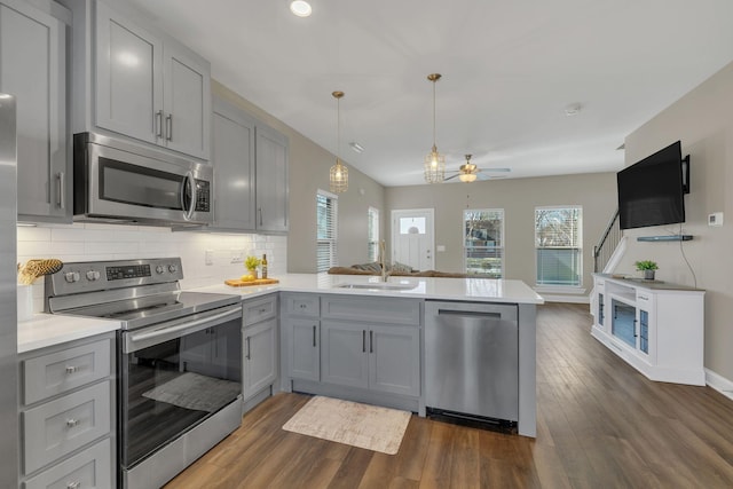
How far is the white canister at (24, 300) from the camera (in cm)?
152.0
